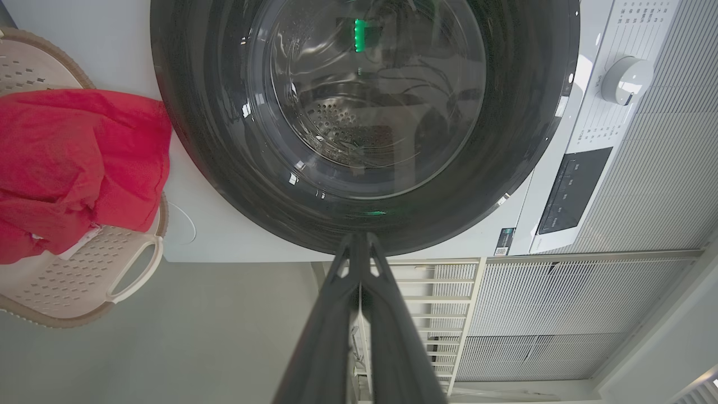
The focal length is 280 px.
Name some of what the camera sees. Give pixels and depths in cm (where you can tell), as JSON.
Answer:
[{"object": "dial", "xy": [625, 79], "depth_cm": 31.9}, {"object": "slatted wall", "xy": [662, 169]}, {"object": "door", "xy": [364, 113], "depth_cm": 38.3}]

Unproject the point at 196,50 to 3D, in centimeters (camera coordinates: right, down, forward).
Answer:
(-18.2, -16.4, 29.6)

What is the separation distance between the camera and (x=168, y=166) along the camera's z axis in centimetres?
38.5

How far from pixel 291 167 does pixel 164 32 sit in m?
0.218

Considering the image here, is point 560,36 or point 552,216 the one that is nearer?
point 560,36

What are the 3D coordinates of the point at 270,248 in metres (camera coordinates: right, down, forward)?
(-0.162, 0.095, 0.495)

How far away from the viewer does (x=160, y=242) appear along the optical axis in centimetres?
38.5

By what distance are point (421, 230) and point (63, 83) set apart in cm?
48.3

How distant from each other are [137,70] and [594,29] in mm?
559

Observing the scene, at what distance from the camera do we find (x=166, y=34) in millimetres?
286

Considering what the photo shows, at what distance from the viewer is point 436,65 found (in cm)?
32.9

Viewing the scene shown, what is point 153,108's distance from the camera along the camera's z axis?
347mm

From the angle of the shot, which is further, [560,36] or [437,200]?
[437,200]

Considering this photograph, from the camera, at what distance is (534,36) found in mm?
263

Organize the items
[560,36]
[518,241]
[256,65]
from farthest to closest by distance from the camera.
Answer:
1. [518,241]
2. [256,65]
3. [560,36]

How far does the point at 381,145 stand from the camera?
399mm

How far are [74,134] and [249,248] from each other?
0.968ft

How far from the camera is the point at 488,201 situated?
1.215ft
